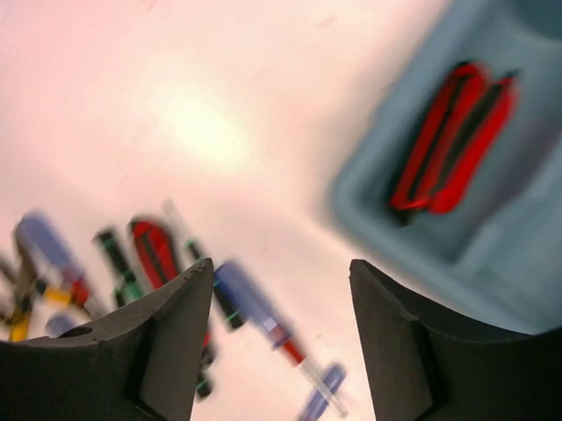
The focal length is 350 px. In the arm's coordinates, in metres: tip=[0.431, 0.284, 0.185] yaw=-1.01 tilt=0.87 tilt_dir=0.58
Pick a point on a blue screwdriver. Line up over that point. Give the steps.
Blue screwdriver: at (237, 284)
Spot straight below the gripper: (287, 242)
Error right in the picture ~ -0.048 m
Error up in the picture ~ -0.039 m
Picture right, in the arm's axes = (cos(yaw), sin(yaw)) = (cos(-1.01), sin(-1.01)) = (0.532, -0.847)
Picture up, in the arm's axes = (-sin(yaw), cos(yaw)) = (0.847, 0.532)
Move = error right * picture right + error up * picture up = -0.048 * (0.532, -0.847) + (-0.039) * (0.847, 0.532) = (-0.059, 0.020) m
Target = tip + move = (0.431, 0.284) + (-0.059, 0.020) = (0.372, 0.304) m
Length of the move = sqrt((-0.059)**2 + 0.020**2) = 0.062 m
Lined up already (within 0.02 m)? 0.062 >= 0.02, so no
